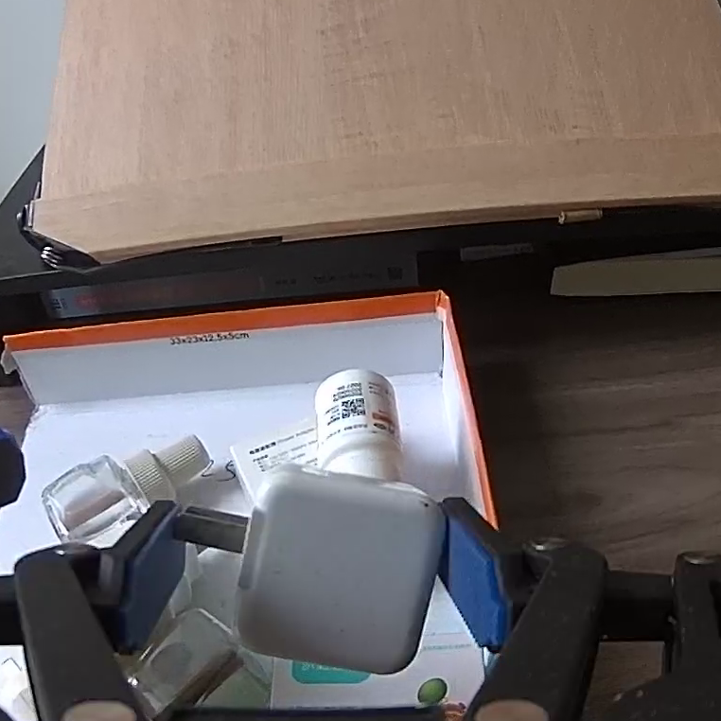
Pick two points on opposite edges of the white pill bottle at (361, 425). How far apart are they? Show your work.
Physical size ≈ 3.1 cm
Endpoints: (316, 427), (398, 424)
Size in pixels = √((398 − 316)² + (427 − 424)²) = 82 px
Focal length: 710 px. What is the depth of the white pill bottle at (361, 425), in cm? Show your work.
Depth = focal length × physical size ÷ size in pixels = 710 × 3.1 ÷ 82 = 26.8 cm
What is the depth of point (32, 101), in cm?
49.9
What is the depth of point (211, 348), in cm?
34.4
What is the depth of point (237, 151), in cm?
33.5
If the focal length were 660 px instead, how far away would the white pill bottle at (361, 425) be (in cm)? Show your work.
Depth = focal length × physical size ÷ size in pixels = 660 × 3.1 ÷ 82 = 25.0 cm
